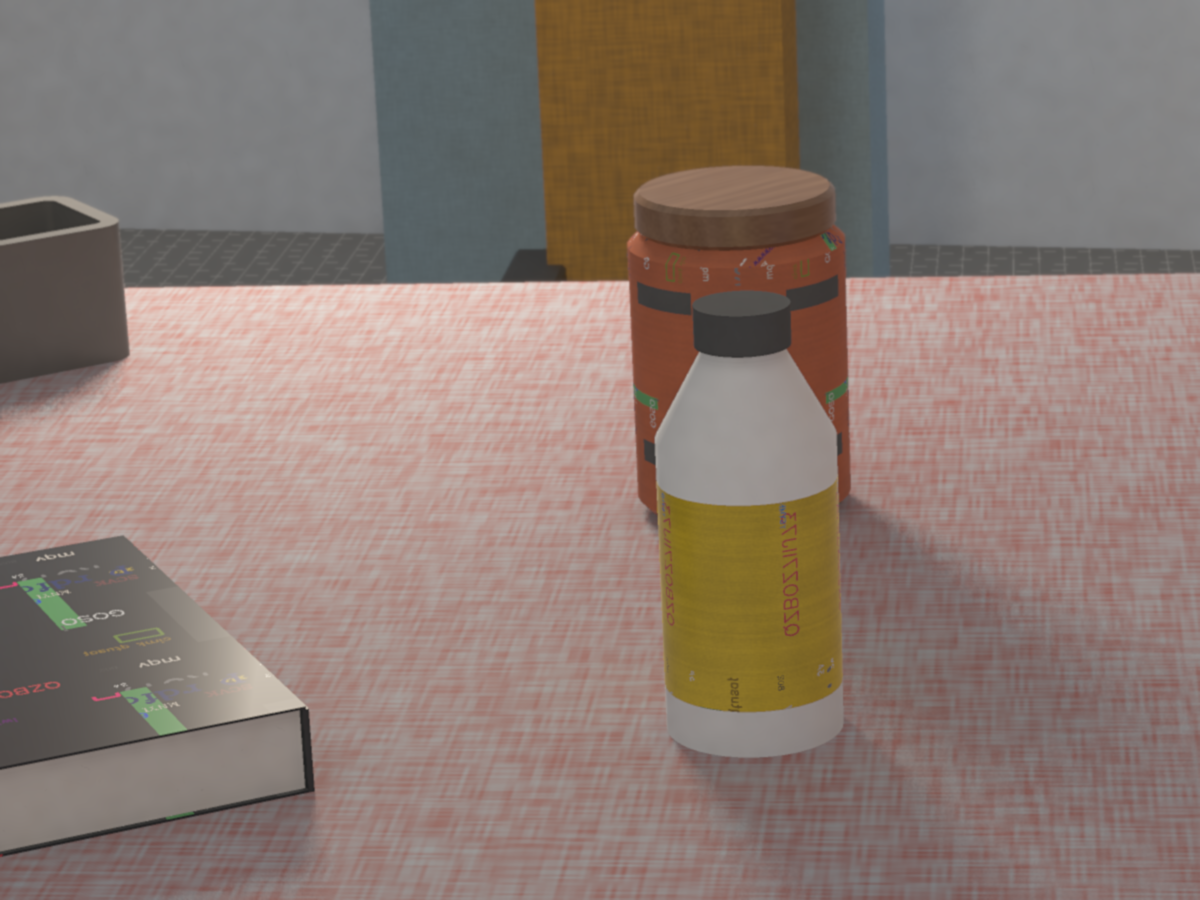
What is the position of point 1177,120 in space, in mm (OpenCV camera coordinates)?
(732, -418, 4553)

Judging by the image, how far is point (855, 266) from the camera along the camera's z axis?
3.884 m

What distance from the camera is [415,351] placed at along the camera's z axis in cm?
157.2

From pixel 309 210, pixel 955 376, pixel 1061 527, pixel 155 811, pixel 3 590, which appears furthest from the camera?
pixel 309 210

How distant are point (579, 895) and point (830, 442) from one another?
0.169 m

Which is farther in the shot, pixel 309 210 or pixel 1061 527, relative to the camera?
pixel 309 210

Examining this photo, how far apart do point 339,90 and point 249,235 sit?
240 millimetres

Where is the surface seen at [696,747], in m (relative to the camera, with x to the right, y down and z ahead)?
(0.030, 0.093, 1.118)

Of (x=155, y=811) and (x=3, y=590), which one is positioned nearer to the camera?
(x=155, y=811)

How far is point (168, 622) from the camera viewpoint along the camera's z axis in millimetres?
1168

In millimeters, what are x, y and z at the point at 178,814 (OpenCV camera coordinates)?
(-127, 110, 1085)

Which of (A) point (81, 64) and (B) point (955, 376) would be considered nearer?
(B) point (955, 376)

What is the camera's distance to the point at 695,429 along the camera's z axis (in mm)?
1090

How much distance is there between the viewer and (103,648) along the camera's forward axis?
1148mm

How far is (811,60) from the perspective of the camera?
12.539 feet

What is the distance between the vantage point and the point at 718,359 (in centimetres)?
109.1

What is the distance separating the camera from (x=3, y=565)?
123.1 centimetres

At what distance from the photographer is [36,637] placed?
116.0cm

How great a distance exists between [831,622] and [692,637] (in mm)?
44

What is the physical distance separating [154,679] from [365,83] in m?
3.739

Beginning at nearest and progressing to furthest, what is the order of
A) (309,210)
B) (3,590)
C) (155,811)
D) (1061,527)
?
1. (155,811)
2. (3,590)
3. (1061,527)
4. (309,210)

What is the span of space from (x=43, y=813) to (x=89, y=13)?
3.913 m

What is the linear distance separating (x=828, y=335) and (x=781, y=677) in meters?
0.230
